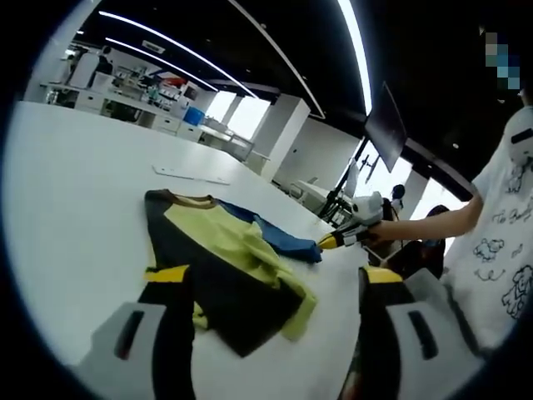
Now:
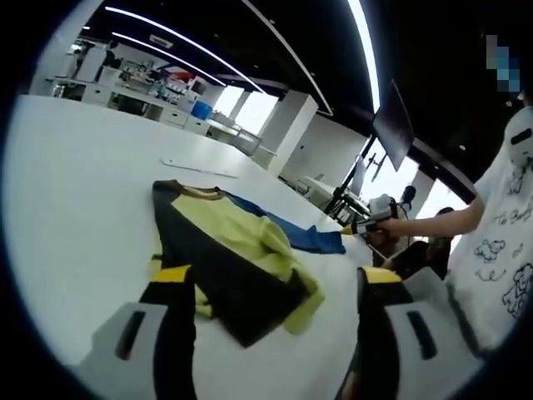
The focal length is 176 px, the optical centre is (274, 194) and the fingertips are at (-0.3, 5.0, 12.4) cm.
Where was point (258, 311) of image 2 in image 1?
[254, 320]
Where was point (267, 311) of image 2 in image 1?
[264, 319]
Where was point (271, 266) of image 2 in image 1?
[264, 275]
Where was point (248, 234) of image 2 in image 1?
[241, 243]
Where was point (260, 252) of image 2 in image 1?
[253, 261]
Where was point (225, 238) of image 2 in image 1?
[218, 248]
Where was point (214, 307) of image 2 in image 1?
[209, 318]
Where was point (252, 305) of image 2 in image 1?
[248, 315]
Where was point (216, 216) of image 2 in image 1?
[209, 225]
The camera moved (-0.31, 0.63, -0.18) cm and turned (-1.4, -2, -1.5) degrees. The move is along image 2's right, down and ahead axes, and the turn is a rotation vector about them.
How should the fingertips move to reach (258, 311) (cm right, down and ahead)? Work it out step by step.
Same point in image 1: (254, 320)
Lens distortion: too large to triangulate
Estimated depth ≈ 17.8 cm
Right of the camera ≈ -1.9 cm
Down from the camera ≈ 14.1 cm
From the fingertips = (right, down, depth) - fingertips = (-1.9, 14.1, 17.8) - (-0.3, 5.0, 12.4) = (-1.6, 9.1, 5.4) cm
Between the fingers? no
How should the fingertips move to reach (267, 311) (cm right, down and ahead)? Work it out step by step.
Same point in image 1: (264, 319)
Lens distortion: too large to triangulate
Estimated depth ≈ 18.6 cm
Right of the camera ≈ -0.8 cm
Down from the camera ≈ 14.7 cm
From the fingertips = (right, down, depth) - fingertips = (-0.8, 14.7, 18.6) - (-0.3, 5.0, 12.4) = (-0.5, 9.7, 6.2) cm
Between the fingers? no
